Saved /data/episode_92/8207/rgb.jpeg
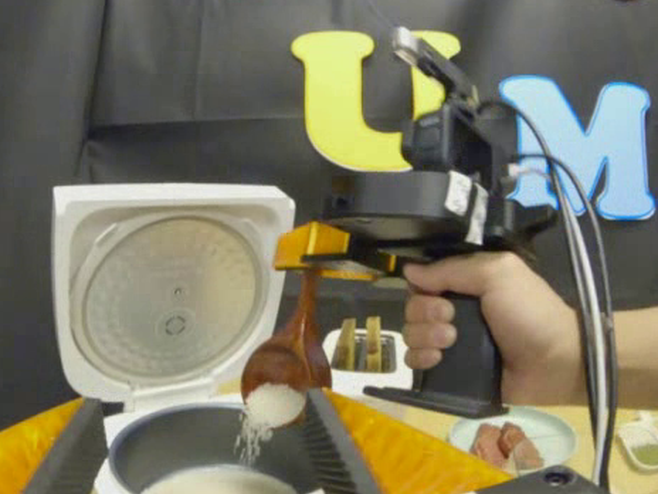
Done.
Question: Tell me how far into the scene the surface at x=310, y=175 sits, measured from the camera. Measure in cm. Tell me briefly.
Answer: Depth: 90.3 cm.

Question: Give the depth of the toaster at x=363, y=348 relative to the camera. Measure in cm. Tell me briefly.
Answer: Approximately 64.4 cm.

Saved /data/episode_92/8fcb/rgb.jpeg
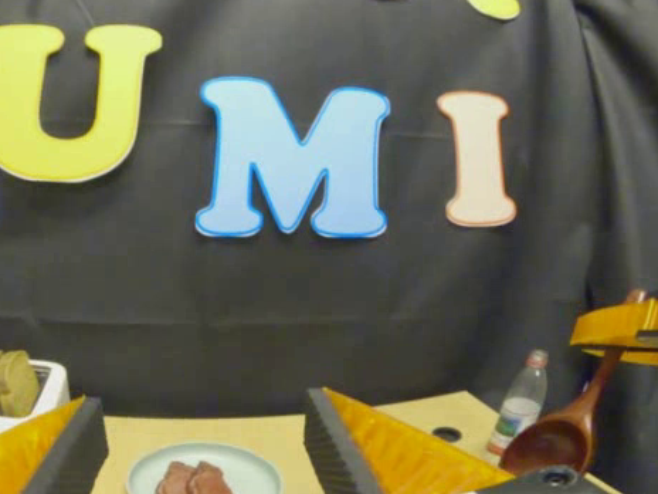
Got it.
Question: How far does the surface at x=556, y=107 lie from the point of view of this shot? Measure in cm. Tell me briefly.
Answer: Approximately 81.7 cm.

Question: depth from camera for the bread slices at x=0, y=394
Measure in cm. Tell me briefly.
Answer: Depth: 42.0 cm.

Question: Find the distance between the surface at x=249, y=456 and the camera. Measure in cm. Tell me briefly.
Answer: Depth: 63.3 cm.

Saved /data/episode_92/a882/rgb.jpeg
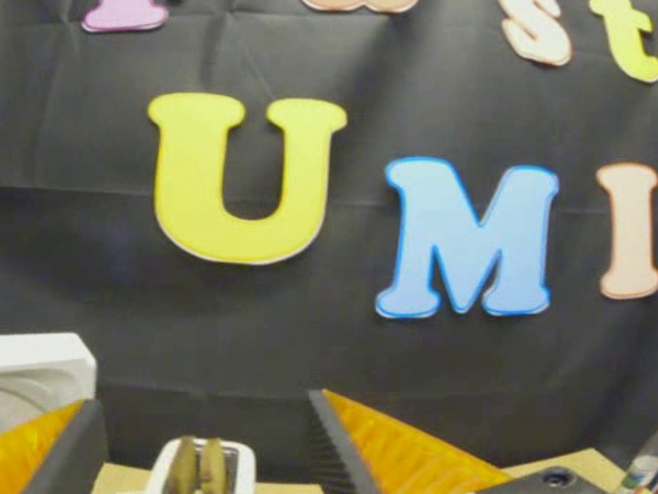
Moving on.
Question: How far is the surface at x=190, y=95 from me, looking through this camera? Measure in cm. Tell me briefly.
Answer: The camera is 74.5 cm from the surface at x=190, y=95.

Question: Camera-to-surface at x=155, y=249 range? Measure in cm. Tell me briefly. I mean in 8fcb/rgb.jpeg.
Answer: The surface at x=155, y=249 sits about 73.7 cm away.

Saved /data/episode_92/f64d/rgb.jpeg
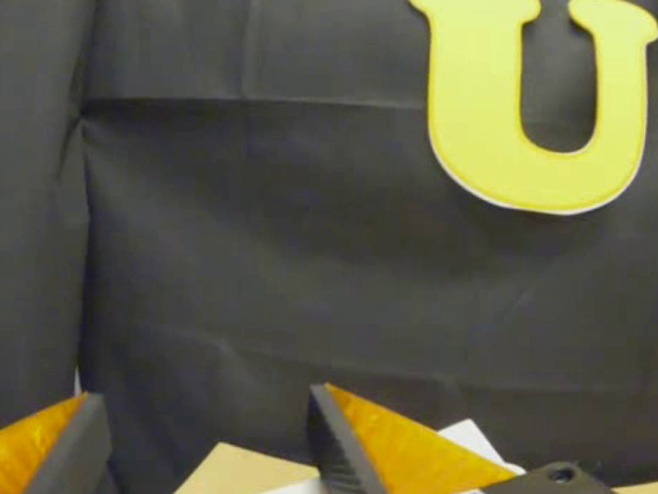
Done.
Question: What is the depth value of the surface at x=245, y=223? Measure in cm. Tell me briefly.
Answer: The camera is 61.4 cm from the surface at x=245, y=223.

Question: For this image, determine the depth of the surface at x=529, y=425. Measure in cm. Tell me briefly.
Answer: It's roughly 60.7 cm from the lens.

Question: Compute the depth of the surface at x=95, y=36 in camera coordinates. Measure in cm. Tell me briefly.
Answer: About 59.3 cm.

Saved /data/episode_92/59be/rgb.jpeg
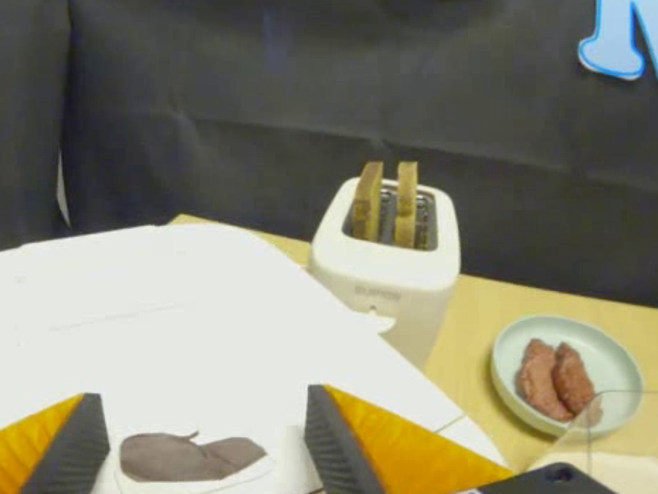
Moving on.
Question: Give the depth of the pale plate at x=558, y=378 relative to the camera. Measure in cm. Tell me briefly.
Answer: The pale plate at x=558, y=378 sits about 47.0 cm away.

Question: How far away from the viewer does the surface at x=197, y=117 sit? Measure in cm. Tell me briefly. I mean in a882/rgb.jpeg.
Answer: Looks like 74.6 cm.

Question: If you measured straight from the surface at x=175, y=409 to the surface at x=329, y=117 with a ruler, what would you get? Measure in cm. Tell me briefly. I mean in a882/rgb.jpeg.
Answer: Around 66.9 cm.

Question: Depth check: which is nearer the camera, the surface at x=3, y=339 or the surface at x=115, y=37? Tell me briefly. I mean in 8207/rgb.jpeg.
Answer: The surface at x=3, y=339 is closest.

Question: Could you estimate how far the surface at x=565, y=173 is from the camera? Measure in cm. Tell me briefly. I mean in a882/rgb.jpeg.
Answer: 80.3 cm.

